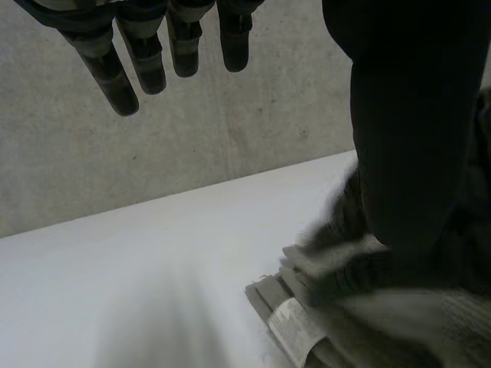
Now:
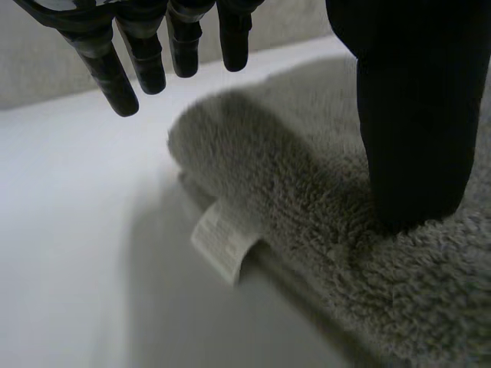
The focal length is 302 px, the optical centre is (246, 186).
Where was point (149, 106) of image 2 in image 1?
[178, 229]
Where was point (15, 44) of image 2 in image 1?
[47, 172]
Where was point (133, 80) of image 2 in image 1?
[151, 200]
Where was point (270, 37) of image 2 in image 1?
[272, 160]
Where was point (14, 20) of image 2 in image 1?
[52, 153]
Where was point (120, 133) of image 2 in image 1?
[157, 258]
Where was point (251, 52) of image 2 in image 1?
[256, 172]
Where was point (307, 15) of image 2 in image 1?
[301, 142]
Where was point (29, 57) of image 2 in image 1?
[57, 182]
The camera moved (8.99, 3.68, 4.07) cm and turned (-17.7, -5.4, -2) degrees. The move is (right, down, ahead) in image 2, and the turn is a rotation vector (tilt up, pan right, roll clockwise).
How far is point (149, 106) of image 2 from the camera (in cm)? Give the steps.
Match in image 1: (178, 229)
Lens distortion: small
With the camera's turn undone = (178, 229) rotated by (17.7, 5.4, 2) degrees = (208, 133)
Shift in x = 208 − 149 = 59 px
Pixels from centre = 208 − 246 = -38 px
Depth = (focal length × move right − pixels from centre × move ahead) ÷ shift = (302 × 8.99 − (-38) × 4.07) ÷ 59 = (2714.98 − (-154.66)) ÷ 59 = 2869.64 ÷ 59 = 48.6 cm
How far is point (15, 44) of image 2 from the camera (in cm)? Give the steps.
Match in image 1: (47, 172)
Lens distortion: small
With the camera's turn undone = (47, 172) rotated by (17.7, 5.4, 2) degrees = (76, 71)
Shift in x = 76 − 15 = 61 px
Pixels from centre = 76 − 246 = -170 px
Depth = (focal length × move right − pixels from centre × move ahead) ÷ shift = (302 × 8.99 − (-170) × 4.07) ÷ 61 = (2714.98 − (-691.9)) ÷ 61 = 3406.88 ÷ 61 = 55.9 cm
